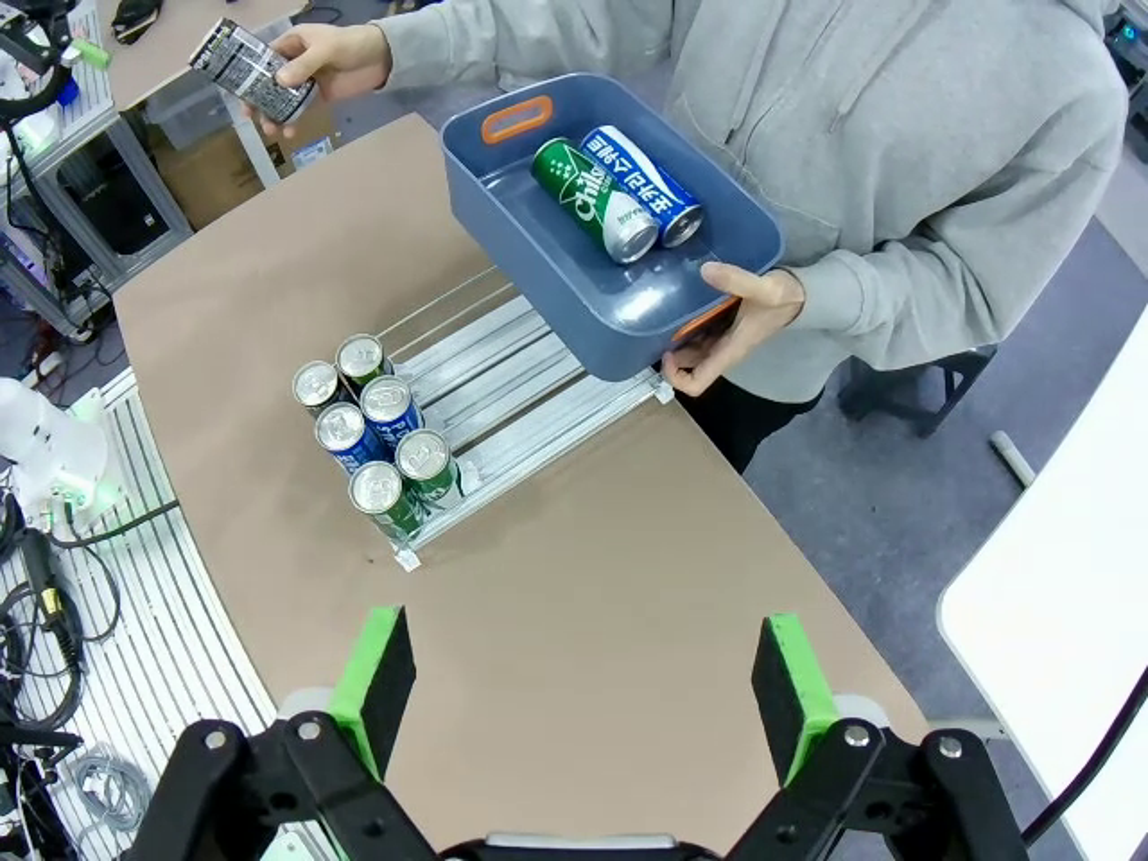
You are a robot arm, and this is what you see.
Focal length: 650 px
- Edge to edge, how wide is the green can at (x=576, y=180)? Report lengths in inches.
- Somewhere near 1.9 in.
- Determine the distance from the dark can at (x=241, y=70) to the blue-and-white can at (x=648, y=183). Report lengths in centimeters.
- It comes to 38.1 cm.
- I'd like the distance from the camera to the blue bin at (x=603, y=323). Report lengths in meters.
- 0.460 m, roughly.
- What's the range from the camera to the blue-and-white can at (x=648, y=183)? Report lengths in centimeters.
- Looks like 54.2 cm.
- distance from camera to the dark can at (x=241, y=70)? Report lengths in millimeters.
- The depth is 440 mm.
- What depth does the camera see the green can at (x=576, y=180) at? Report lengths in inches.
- I'd say 21.6 in.
